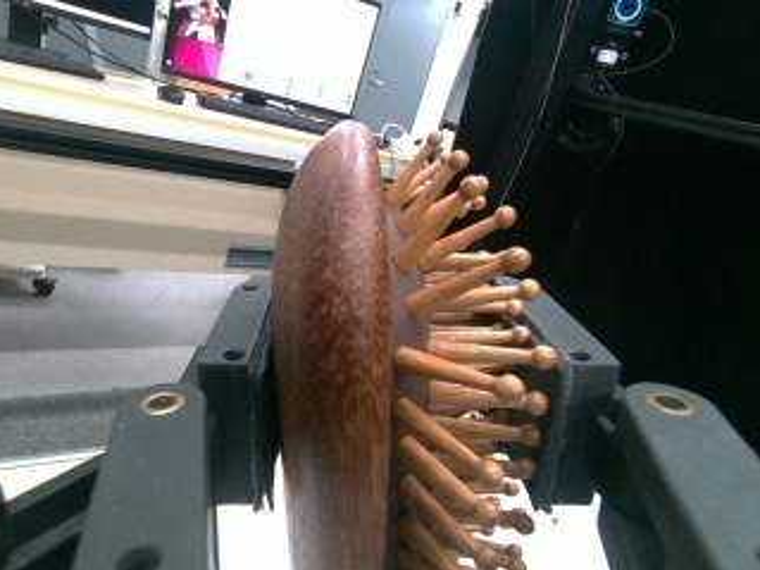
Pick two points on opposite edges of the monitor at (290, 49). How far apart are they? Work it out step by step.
True span ≈ 60.6 cm
Endpoints: (168, 30), (366, 61)
Span in pixels = √((366 − 168)² + (61 − 30)²) = 200 px
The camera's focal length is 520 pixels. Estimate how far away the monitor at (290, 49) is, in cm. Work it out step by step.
Depth = focal length × true span ÷ span in pixels = 520 × 60.6 ÷ 200 = 157.6 cm
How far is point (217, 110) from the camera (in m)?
1.39
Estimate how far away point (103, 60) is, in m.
1.51
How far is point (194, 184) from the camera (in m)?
1.29
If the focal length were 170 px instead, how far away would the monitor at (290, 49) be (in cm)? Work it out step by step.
Depth = focal length × true span ÷ span in pixels = 170 × 60.6 ÷ 200 = 51.5 cm
